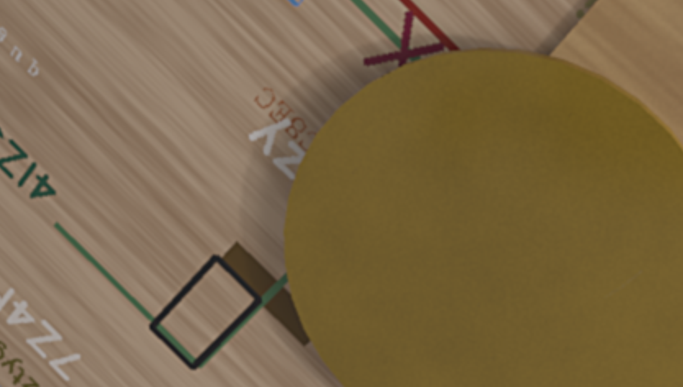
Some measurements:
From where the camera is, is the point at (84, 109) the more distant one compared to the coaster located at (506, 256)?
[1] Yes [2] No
1

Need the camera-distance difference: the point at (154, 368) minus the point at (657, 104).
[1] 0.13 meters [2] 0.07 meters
2

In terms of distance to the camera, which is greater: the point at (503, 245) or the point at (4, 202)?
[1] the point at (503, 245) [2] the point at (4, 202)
2

